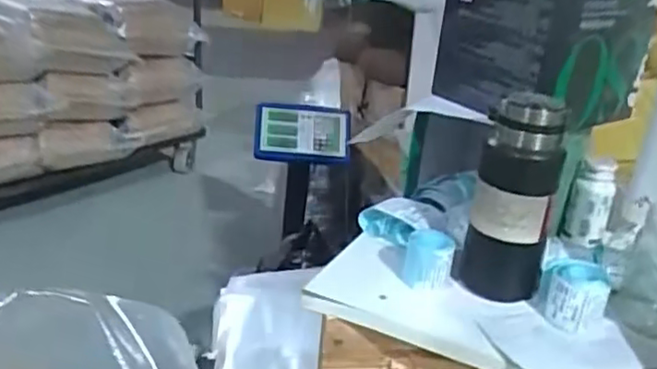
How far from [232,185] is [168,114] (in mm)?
424

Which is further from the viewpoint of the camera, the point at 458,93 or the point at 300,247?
the point at 300,247

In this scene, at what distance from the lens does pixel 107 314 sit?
0.68m

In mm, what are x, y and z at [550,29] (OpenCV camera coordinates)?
(218, -152, 646)

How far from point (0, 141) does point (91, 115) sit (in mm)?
324

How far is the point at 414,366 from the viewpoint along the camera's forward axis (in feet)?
2.26

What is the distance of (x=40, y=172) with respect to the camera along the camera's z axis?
204.3cm

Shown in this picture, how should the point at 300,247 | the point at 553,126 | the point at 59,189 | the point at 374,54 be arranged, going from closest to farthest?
the point at 553,126 → the point at 374,54 → the point at 300,247 → the point at 59,189

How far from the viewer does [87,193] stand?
223.8 centimetres

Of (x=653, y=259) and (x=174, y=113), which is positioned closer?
(x=653, y=259)

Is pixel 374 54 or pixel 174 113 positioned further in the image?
pixel 174 113

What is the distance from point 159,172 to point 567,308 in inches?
79.79

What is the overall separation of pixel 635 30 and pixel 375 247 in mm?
369

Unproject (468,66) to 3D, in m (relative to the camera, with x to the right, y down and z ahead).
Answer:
(0.160, -0.135, 0.753)

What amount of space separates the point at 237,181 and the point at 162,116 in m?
0.46

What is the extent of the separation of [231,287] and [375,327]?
0.62 meters

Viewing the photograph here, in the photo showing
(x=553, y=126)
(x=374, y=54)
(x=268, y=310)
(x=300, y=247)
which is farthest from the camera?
(x=300, y=247)

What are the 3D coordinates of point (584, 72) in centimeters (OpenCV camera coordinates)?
(26.0, -11.4, 66.9)

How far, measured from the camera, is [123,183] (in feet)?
7.82

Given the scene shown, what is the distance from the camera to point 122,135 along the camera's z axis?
6.821ft

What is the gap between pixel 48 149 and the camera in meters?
2.14

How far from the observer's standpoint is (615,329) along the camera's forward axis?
63.7 centimetres

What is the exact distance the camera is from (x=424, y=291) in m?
0.71
